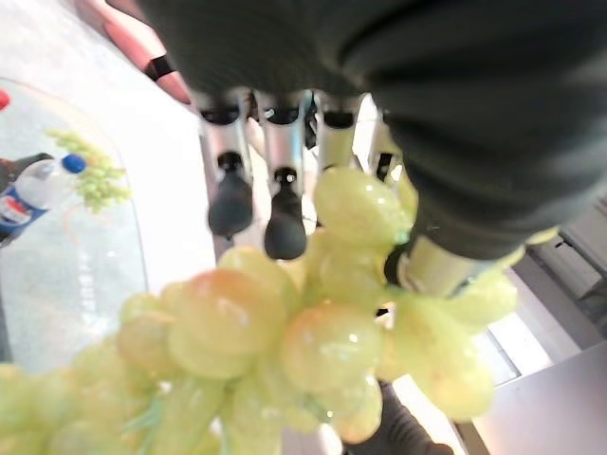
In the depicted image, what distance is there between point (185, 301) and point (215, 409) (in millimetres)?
44

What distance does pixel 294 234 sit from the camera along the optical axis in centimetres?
10.1

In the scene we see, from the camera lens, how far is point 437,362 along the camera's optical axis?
9.5cm

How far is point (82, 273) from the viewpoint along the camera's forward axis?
623 mm

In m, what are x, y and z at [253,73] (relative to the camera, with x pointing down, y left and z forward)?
(-0.044, 0.014, 0.075)

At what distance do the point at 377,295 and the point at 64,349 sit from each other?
2.118ft

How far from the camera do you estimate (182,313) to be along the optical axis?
0.334 feet

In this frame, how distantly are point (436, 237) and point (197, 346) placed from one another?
8.1 centimetres

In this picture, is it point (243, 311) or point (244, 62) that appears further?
point (243, 311)

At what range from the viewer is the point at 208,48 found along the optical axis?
0.07 metres

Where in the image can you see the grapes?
[290,332]

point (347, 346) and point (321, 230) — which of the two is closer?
point (347, 346)

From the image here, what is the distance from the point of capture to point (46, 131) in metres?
0.69

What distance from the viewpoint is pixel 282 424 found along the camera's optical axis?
103 millimetres

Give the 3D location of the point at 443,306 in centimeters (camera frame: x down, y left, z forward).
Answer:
(2.1, -4.6, 10.1)

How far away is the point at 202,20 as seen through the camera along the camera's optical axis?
2.36 inches

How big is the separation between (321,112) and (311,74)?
0.109 ft
